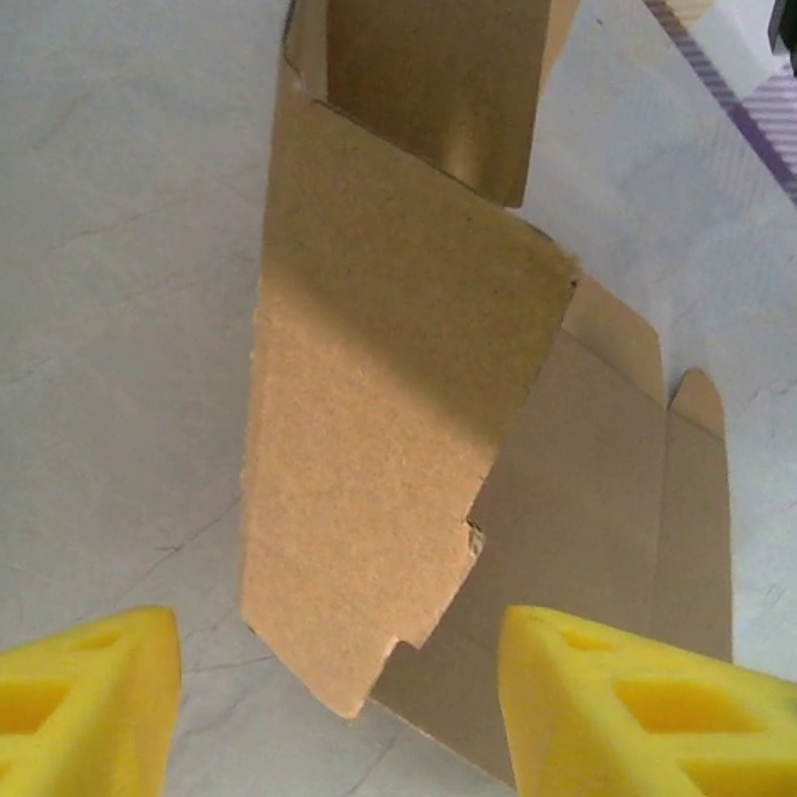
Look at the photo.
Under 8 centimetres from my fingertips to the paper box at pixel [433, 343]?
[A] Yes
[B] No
A
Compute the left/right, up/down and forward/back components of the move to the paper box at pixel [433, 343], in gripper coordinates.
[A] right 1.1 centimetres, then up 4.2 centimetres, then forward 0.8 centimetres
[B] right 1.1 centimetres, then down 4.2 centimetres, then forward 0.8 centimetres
A
